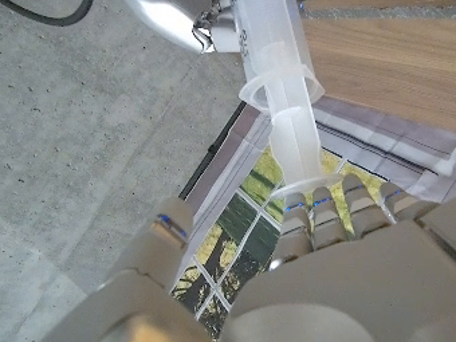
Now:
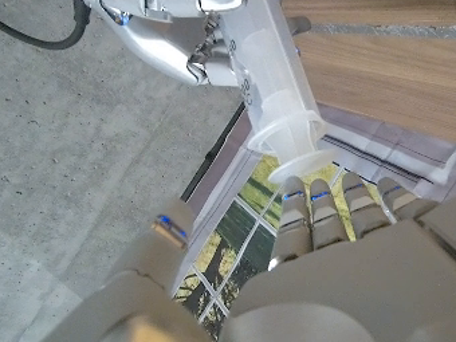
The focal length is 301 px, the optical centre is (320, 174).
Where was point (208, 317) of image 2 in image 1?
[208, 309]
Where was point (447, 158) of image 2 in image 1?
[452, 150]
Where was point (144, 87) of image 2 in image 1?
[147, 78]
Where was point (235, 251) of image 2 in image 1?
[236, 243]
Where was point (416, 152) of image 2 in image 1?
[421, 143]
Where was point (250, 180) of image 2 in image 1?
[251, 173]
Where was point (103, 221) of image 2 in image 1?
[105, 212]
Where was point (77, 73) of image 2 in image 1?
[80, 61]
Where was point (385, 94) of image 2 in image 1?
[390, 83]
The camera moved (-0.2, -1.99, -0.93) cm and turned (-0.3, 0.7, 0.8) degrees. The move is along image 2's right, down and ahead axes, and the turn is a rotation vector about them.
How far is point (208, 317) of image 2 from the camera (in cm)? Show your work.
Match in image 1: (208, 309)
Lens distortion: small, but non-square pixels can throw off triangulation
Estimated depth ≈ 68.6 cm
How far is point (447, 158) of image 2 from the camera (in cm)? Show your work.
Match in image 1: (452, 150)
Lens distortion: small
Corrected for the turn = (452, 150) rotated by (0.3, -0.7, -0.8) degrees = (447, 147)
Disparity in y = 147 - 158 = -11 px
Pixels from centre = 147 - 174 = -27 px
Depth = (focal length * move down - pixels from centre * move ahead) / disparity = (301 * (-1.99) - (-27) * (-0.93)) / (-11) = (-598.99 - 25.11) / (-11) = -624.1 / (-11) = 56.7 cm
